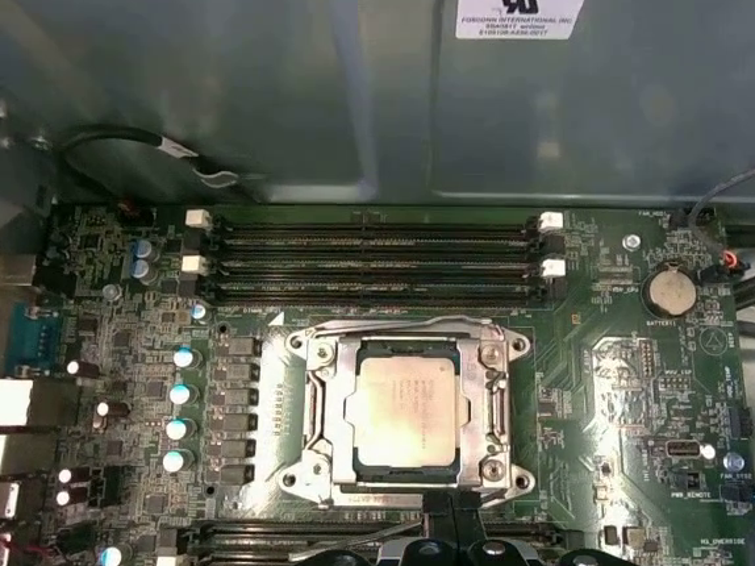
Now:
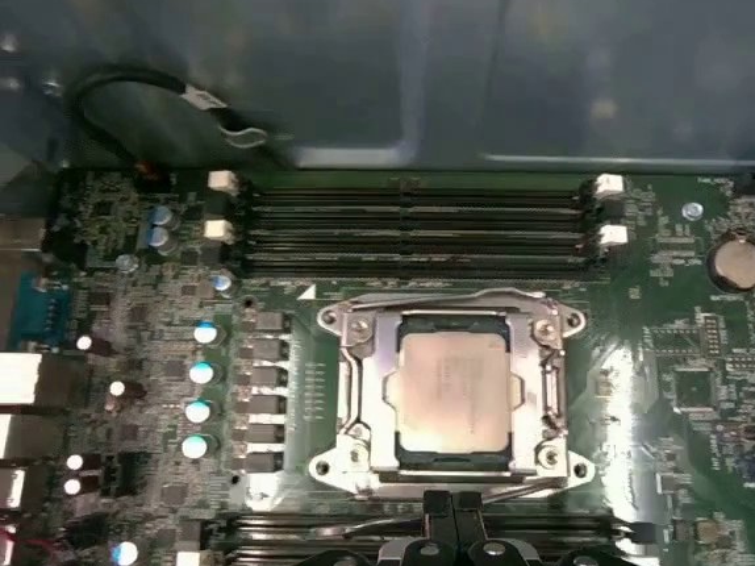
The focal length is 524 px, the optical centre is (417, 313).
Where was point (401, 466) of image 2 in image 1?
[359, 478]
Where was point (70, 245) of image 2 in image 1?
[60, 276]
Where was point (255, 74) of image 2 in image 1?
[223, 129]
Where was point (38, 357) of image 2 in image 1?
[31, 382]
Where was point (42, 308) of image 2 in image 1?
[35, 335]
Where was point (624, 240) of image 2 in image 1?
[562, 273]
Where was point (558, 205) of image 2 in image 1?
[507, 238]
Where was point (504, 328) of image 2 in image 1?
[454, 352]
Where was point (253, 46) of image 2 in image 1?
[218, 109]
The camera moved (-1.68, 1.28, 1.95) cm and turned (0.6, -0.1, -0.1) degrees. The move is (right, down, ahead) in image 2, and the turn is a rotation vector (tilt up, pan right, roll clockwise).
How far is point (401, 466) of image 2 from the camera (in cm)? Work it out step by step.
In image 1: (359, 478)
Lens distortion: small
Without the rotation = (359, 478) rotated by (-0.6, 0.1, 0.1) degrees = (359, 484)
Shift in x = 359 - 401 = -42 px
Pixels from centre = 359 - 417 = -58 px
Depth = (focal length * move right - pixels from centre * move ahead) / shift = (524 * (-1.68) - (-58) * 1.95) / (-42) = (-880.32 - (-113.1)) / (-42) = -767.22 / (-42) = 18.3 cm
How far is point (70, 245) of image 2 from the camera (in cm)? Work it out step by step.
In image 1: (60, 276)
Lens distortion: small
Without the rotation = (60, 276) rotated by (-0.6, 0.1, 0.1) degrees = (62, 281)
Shift in y = 281 - 245 = 36 px
Pixels from centre = 281 - 313 = -32 px
Depth = (focal length * move down - pixels from centre * move ahead) / shift = (524 * 1.28 - (-32) * 1.95) / 36 = (670.72 - (-62.4)) / 36 = 733.12 / 36 = 20.4 cm
